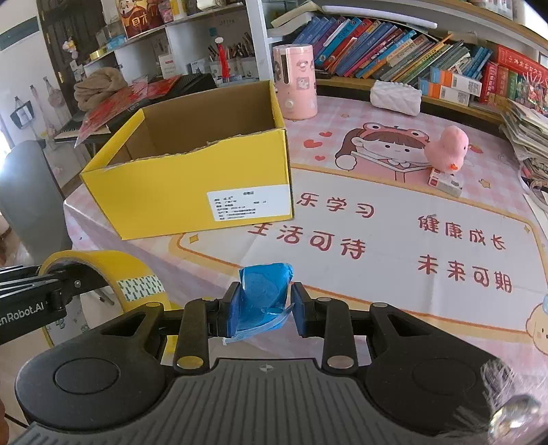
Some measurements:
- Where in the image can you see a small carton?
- (445, 183)
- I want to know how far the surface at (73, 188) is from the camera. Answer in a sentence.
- The camera is 2020 mm from the surface at (73, 188).
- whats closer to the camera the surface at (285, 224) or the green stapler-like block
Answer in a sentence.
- There isn't a green stapler-like block in this view.
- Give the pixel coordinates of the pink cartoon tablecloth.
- (377, 223)
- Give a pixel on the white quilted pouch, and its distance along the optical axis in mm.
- (396, 98), 463 mm
